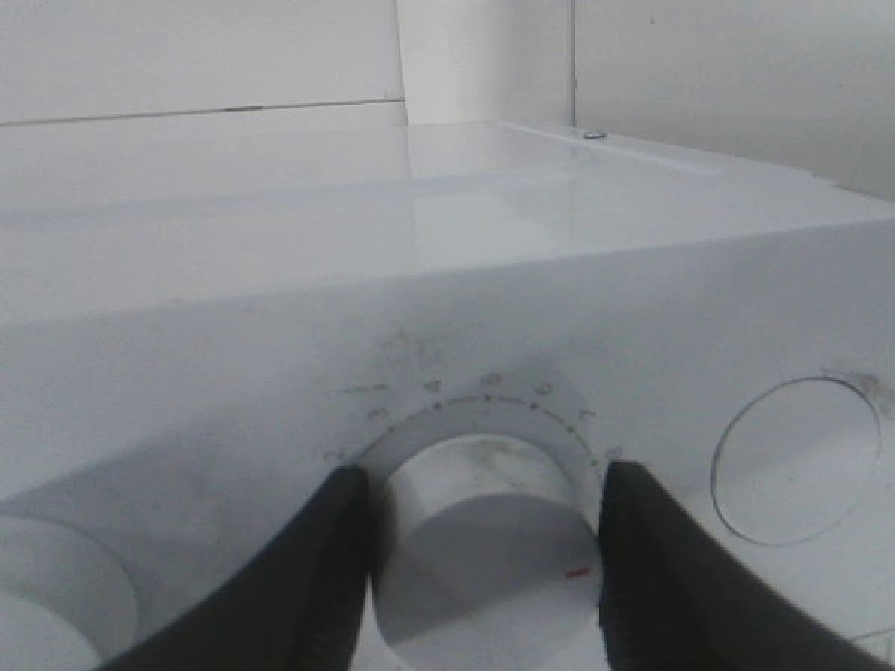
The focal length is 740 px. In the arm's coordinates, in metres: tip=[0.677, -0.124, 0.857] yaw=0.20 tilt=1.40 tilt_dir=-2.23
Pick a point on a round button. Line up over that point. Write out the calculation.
Round button: at (792, 456)
Going straight down, the gripper lands at: (478, 523)
Offset right in the image ≈ -0.002 m
Offset up in the image ≈ -0.010 m (measured in the arm's xy plane; from this camera angle, the point appears above the landing spot)
Image right, in the arm's axes = (cos(yaw), sin(yaw)) = (cos(0.20), sin(0.20)) = (0.980, 0.199)
Image up, in the arm's axes = (-sin(yaw), cos(yaw)) = (-0.199, 0.980)
Move = offset right × image right + offset up × image up = -0.002 × (0.980, 0.199) + (-0.010) × (-0.199, 0.980) = (0.000, -0.010) m
New position = tip + move = (0.677, -0.124) + (0.000, -0.010) = (0.677, -0.134) m
Distance to move = √(0.000² + (-0.010)²) = 0.010 m
Lined up before the move (within 0.02 m)? 0.010 < 0.02, so yes
